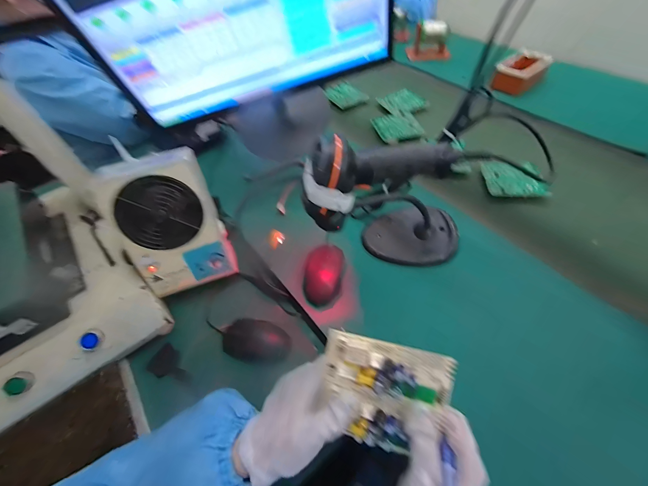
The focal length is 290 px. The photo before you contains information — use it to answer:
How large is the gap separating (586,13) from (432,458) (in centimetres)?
121.3

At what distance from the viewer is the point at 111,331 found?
1.500 feet

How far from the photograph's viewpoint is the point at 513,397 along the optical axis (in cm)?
49.8

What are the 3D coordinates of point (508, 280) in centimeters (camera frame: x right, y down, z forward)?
(37.1, 7.6, 58.6)

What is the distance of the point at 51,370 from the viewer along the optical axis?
1.417ft

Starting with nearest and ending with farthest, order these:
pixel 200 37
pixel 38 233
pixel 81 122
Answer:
1. pixel 200 37
2. pixel 38 233
3. pixel 81 122

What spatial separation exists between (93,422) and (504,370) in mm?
667

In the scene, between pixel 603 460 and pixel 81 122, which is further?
pixel 81 122

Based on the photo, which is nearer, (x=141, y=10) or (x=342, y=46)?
(x=141, y=10)

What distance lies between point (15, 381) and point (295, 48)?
0.627 metres

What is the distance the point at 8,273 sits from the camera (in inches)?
16.46

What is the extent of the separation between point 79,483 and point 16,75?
842mm

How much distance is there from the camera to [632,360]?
0.356 meters

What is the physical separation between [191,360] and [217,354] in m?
0.043

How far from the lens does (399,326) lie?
76.4 cm

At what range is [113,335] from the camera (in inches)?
18.03

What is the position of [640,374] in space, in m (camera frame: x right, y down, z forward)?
(0.371, 0.154, 0.342)

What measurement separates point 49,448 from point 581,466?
68.1 centimetres

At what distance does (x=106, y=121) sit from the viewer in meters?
0.834

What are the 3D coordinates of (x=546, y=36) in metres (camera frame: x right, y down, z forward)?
(0.691, -0.641, 0.903)

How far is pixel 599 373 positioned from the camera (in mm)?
388

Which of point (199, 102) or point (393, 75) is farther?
point (393, 75)

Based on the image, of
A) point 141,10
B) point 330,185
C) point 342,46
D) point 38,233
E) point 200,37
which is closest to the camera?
point 330,185
